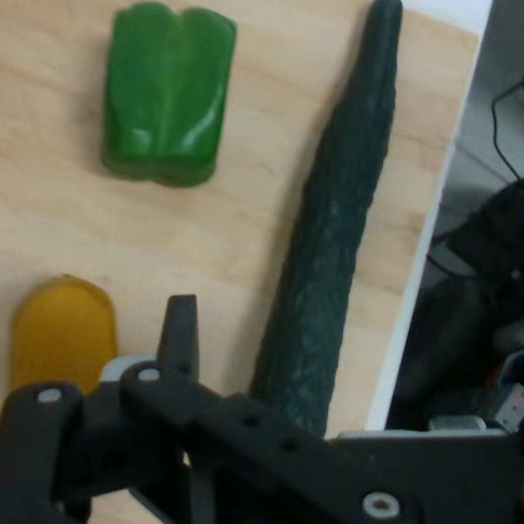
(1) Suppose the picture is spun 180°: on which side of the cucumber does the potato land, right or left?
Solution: right
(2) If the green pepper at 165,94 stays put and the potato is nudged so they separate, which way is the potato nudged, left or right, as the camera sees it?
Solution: left
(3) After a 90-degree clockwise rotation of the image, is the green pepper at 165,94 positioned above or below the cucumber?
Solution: above
